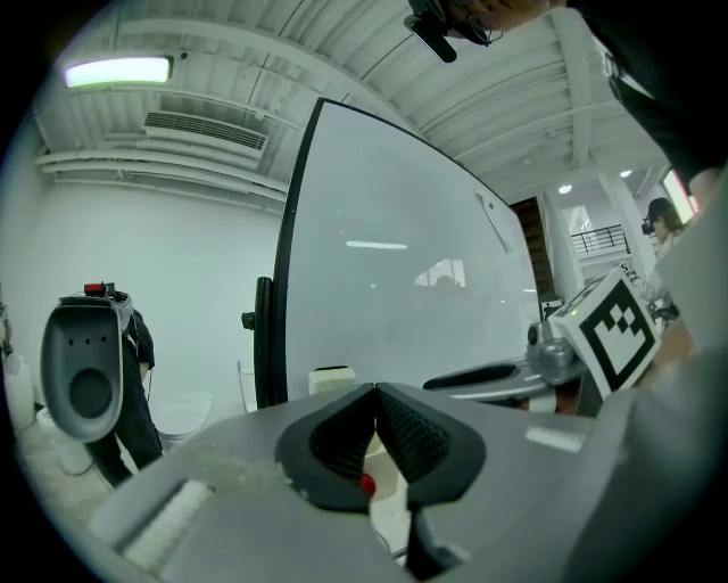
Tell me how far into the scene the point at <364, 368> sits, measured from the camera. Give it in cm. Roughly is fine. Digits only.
25
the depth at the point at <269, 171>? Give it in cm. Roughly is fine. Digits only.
160
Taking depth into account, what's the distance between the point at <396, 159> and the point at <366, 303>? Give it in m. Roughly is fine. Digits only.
0.38
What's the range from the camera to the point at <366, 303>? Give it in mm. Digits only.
272
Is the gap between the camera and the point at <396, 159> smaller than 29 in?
yes
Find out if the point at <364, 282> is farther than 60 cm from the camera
no
